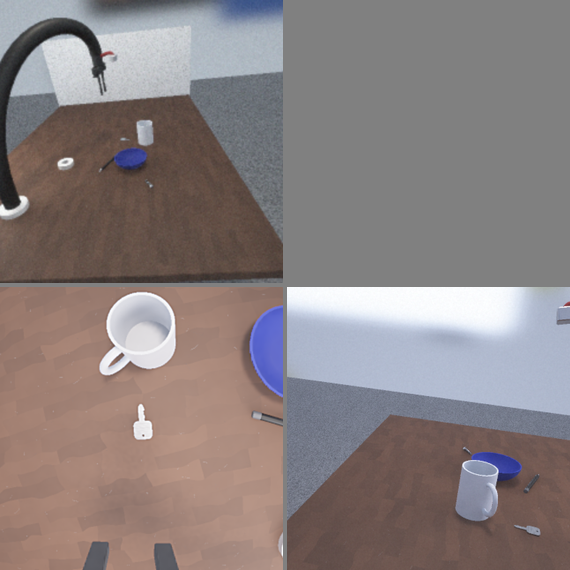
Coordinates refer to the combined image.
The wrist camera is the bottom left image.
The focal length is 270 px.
Query: My fingers vs the key: how far apart, left to right (millimeters)?
Result: right by 13
Query: Alignment to the mug, two components please: lateral and vertical. Answer in millimeters.
Result: right by 10; up by 207
Query: What is the projected distance from the fingertips to the mug along the approach direction (millimeters)?
Result: 237
Query: Where is the key vertically relative to where my hand is pointing, in the wrist camera image (millimeters)?
Result: up by 70
